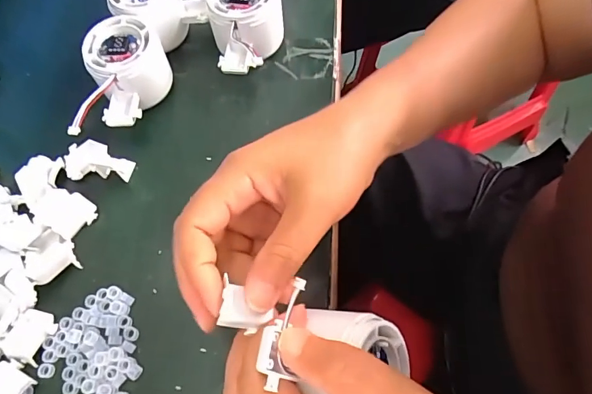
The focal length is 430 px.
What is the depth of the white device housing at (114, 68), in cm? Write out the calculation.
Endpoints: (120, 15), (120, 128)
True span: about 8.9 cm
Apparent span = 128 - 15 = 113 px
Depth = focal length * true span / apparent span = 430 * 8.9 / 113 = 33.9 cm
